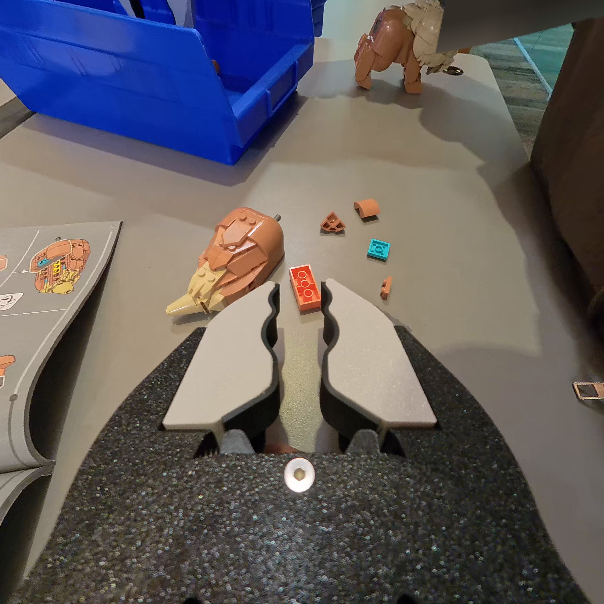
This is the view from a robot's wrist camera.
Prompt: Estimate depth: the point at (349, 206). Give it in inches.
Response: 9.4 inches.

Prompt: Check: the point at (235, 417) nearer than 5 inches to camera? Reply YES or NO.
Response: YES.

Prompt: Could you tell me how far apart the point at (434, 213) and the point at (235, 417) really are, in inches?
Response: 9.9 inches.

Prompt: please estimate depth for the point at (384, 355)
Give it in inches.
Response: 3.2 inches.

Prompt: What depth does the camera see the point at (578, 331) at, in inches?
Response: 7.2 inches.

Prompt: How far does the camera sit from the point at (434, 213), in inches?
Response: 9.4 inches.

